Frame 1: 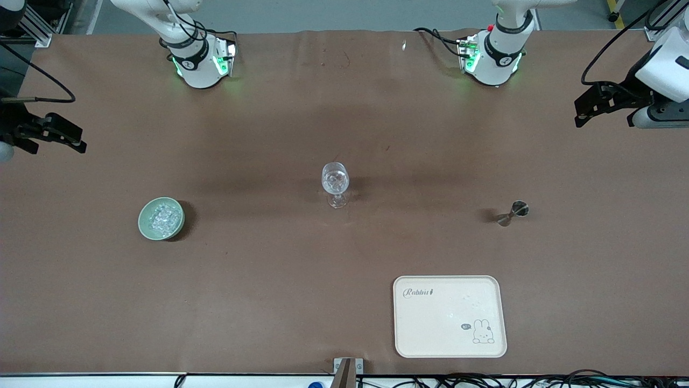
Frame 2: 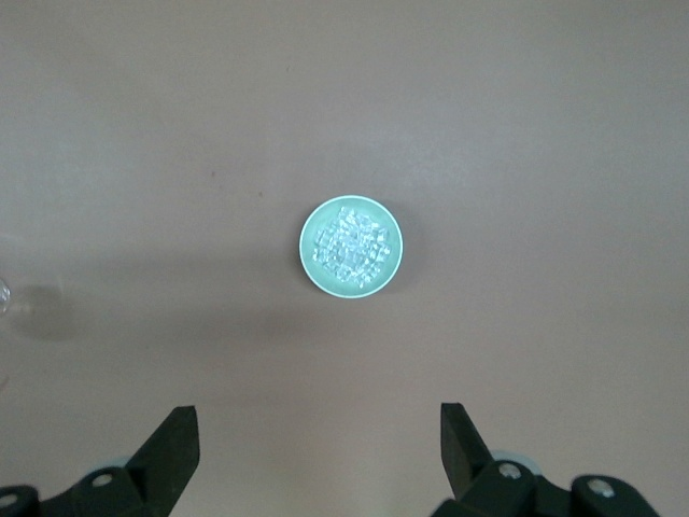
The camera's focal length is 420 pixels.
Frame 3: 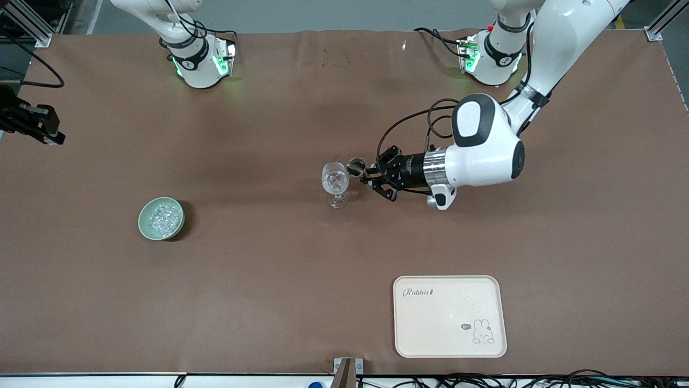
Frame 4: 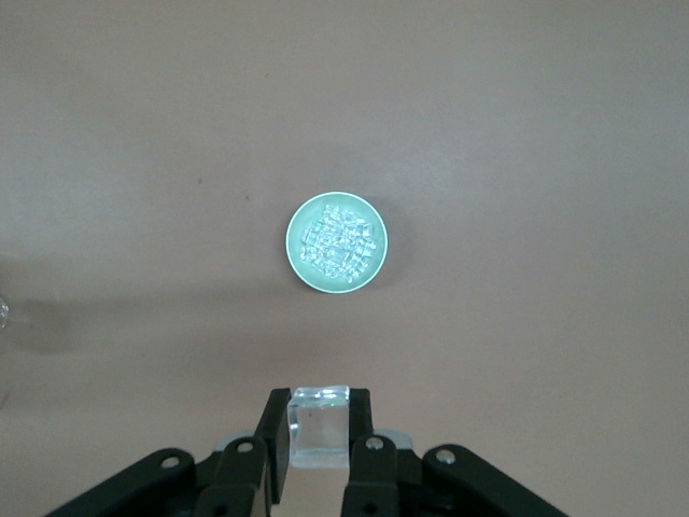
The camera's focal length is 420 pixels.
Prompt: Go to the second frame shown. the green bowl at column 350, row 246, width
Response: about 13.8 cm

